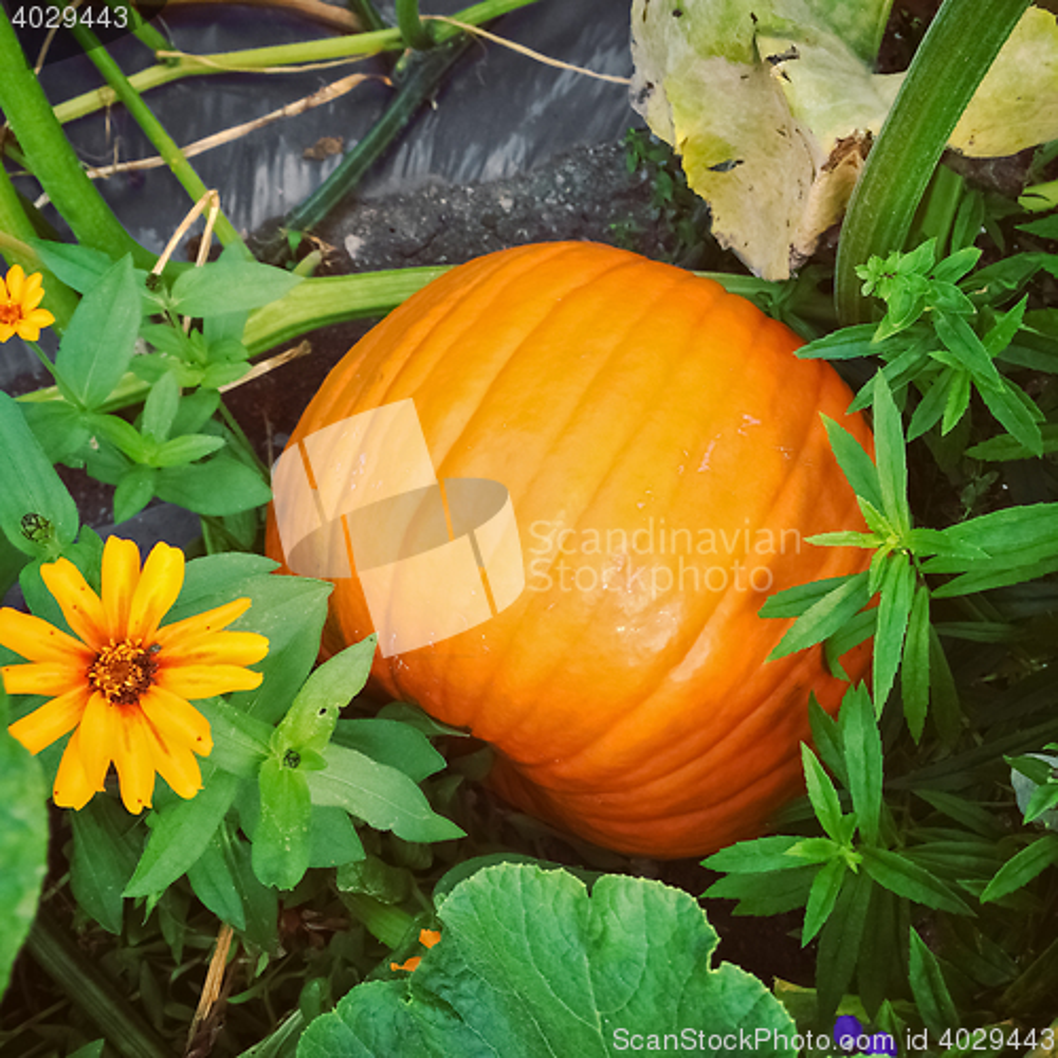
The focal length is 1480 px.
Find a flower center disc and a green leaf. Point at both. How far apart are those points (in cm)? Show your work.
Flower center disc: pixel (123, 673), depth ~ 35.2 cm
Green leaf: pixel (891, 625), depth ~ 39.4 cm
Difference in the image plane ~ 19.3 cm
Depth difference = 39.4 - 35.2 = 4.2 cm
Straight-line distance = sqrt(difference in the image plane**2 + depth difference**2) = sqrt(19.3**2 + 4.2**2) = 19.8 cm
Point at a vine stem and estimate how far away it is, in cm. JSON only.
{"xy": [153, 130], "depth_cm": 59.4}
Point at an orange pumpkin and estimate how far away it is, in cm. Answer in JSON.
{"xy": [618, 536], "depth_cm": 44.4}
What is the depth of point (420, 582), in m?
0.461
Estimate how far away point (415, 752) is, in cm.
42.7
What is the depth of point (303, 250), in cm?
64.1
